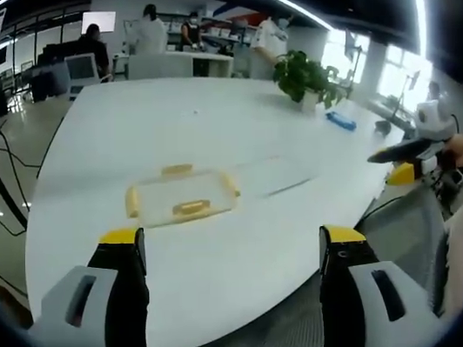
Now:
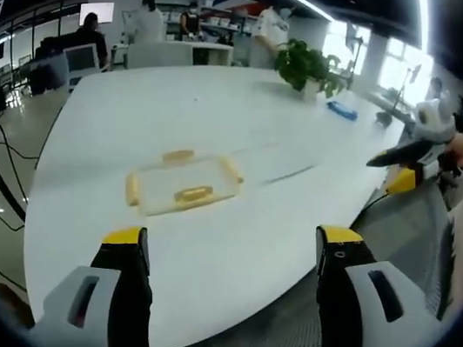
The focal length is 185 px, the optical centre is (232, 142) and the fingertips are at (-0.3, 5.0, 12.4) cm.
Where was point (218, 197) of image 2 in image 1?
[215, 211]
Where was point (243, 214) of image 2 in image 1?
[240, 227]
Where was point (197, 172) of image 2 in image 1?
[196, 186]
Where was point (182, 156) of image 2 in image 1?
[180, 170]
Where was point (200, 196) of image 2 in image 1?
[198, 209]
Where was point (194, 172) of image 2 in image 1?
[192, 186]
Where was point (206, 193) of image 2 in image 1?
[204, 206]
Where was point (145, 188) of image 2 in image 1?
[145, 201]
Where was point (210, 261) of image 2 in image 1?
[207, 271]
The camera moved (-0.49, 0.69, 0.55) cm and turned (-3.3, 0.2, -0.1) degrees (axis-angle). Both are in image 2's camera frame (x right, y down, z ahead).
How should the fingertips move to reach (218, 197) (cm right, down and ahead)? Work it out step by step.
Match in image 1: (215, 211)
Lens distortion: small
Corrected for the turn = (215, 211) rotated by (3.3, -0.2, 0.1) degrees = (215, 199)
Disparity in x = 215 - 218 = -3 px, too small to triangulate
Estimated depth ≈ 29.8 cm
Right of the camera ≈ -2.3 cm
Down from the camera ≈ 9.2 cm
From the fingertips = (right, down, depth) - fingertips = (-2.3, 9.2, 29.8) - (-0.3, 5.0, 12.4) = (-2.0, 4.2, 17.4) cm
Between the fingers? no
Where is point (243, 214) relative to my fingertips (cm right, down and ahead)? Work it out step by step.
Match in image 1: (240, 227)
Lens distortion: small
Corrected for the turn = (240, 227) rotated by (3.3, -0.2, 0.1) degrees = (239, 214)
Disparity in x = 239 - 243 = -4 px, too small to triangulate
Estimated depth ≈ 27.9 cm
Right of the camera ≈ 1.7 cm
Down from the camera ≈ 11.5 cm
From the fingertips = (right, down, depth) - fingertips = (1.7, 11.5, 27.9) - (-0.3, 5.0, 12.4) = (2.0, 6.5, 15.5) cm
Between the fingers? no
